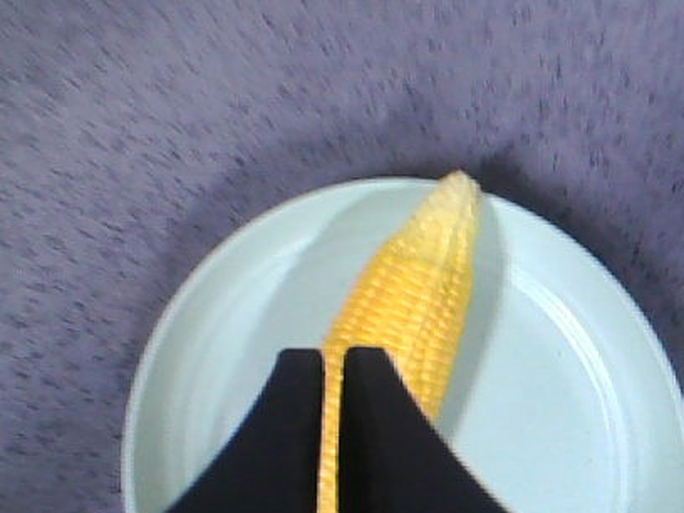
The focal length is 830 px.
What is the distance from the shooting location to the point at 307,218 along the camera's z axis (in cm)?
31.2

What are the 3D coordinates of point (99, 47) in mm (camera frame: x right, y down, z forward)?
(-105, -91, 353)

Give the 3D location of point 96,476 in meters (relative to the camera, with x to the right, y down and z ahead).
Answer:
(-0.096, 0.086, 0.331)

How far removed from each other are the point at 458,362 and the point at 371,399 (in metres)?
0.218

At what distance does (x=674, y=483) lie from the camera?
28.8cm

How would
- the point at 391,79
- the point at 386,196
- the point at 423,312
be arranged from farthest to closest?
the point at 391,79, the point at 386,196, the point at 423,312

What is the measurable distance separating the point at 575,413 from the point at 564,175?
9.1cm

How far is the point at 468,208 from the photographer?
0.288 m

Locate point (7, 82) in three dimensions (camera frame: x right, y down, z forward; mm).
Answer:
(-145, -75, 355)

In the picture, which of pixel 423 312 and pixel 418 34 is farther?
pixel 418 34

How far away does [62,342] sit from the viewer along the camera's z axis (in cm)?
33.9

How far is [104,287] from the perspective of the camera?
0.340 metres

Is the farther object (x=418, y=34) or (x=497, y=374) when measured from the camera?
(x=418, y=34)

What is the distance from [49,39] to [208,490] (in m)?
0.318

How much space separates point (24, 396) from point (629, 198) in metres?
0.252

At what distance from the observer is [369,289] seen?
283mm

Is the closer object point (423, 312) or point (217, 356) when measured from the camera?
point (423, 312)

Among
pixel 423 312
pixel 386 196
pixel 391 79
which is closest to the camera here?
pixel 423 312

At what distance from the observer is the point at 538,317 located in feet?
1.021

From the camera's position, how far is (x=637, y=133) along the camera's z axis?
32.7 centimetres

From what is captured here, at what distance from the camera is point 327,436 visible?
0.792 feet

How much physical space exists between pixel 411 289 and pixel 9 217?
0.588 feet

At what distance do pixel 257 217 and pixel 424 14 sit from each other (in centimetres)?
11.0
